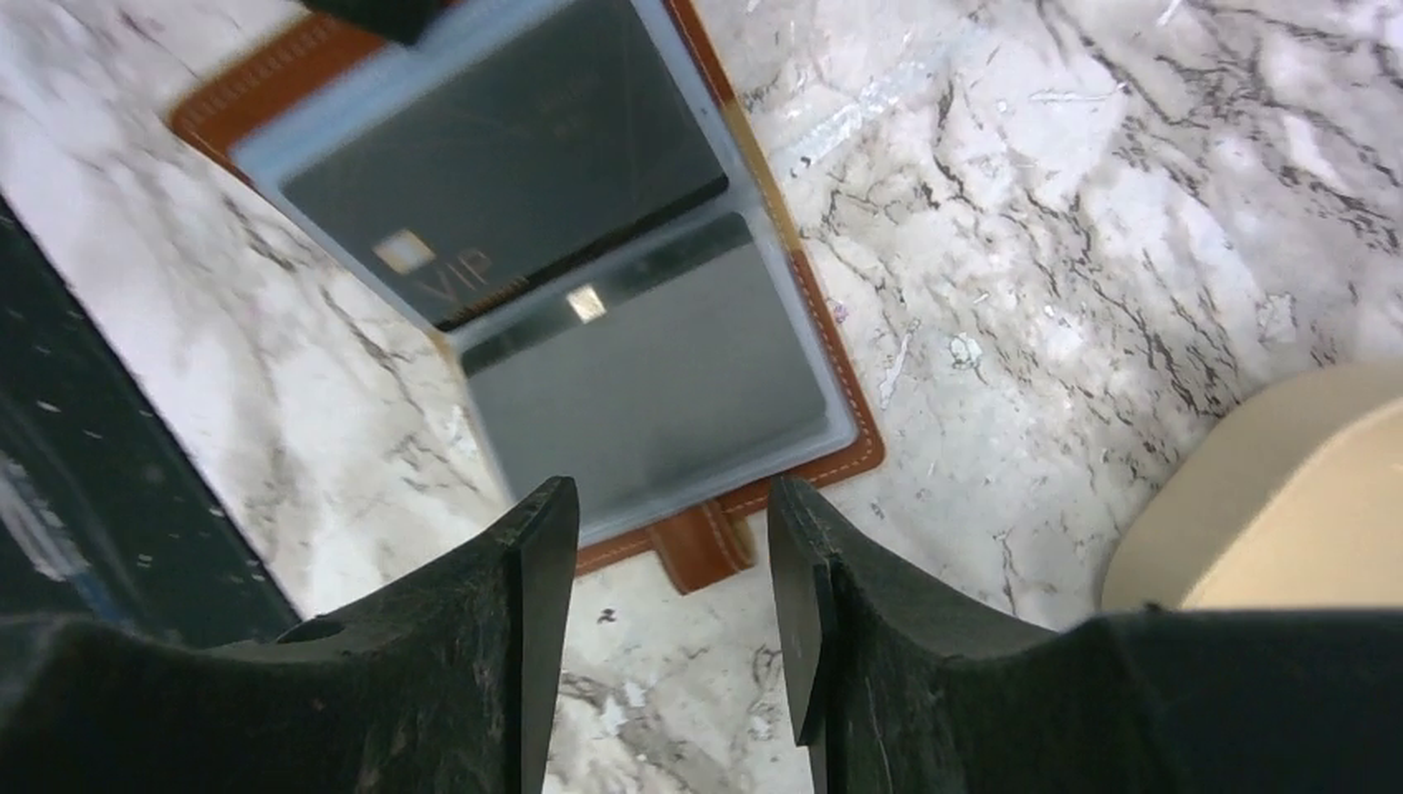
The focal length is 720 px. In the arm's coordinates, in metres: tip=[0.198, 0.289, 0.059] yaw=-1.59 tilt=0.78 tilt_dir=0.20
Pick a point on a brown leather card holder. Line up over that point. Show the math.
Brown leather card holder: pixel (703, 546)
Where the gripper would land: (705, 458)
Gap right in the picture ≈ -0.002 m
Gap up in the picture ≈ -0.024 m
Picture right, in the arm's axes = (cos(yaw), sin(yaw)) = (cos(-1.59), sin(-1.59)) = (-0.019, -1.000)
Picture up, in the arm's axes = (-sin(yaw), cos(yaw)) = (1.000, -0.019)
Move = gap right × picture right + gap up × picture up = -0.002 × (-0.019, -1.000) + (-0.024) × (1.000, -0.019) = (-0.024, 0.002) m
Goal = tip + move = (0.198, 0.289) + (-0.024, 0.002) = (0.174, 0.291) m
Length of the move = √((-0.024)² + 0.002²) = 0.024 m
Lined up before moving (within 0.02 m)? 0.024 ≥ 0.02, so no
